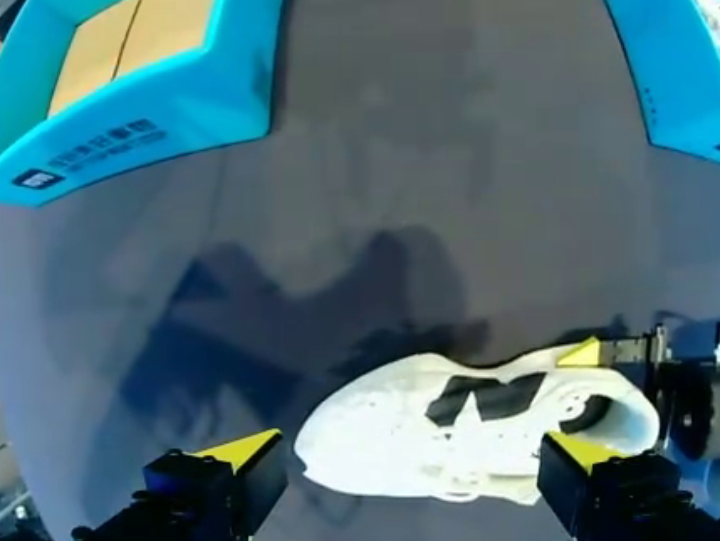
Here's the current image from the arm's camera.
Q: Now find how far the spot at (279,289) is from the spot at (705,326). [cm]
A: 50.3
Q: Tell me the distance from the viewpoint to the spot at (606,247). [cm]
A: 29.1
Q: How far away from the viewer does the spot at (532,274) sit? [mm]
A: 295
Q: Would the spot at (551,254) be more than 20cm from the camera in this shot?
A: yep
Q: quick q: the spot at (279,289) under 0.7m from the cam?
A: yep
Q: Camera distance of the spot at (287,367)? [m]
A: 0.305
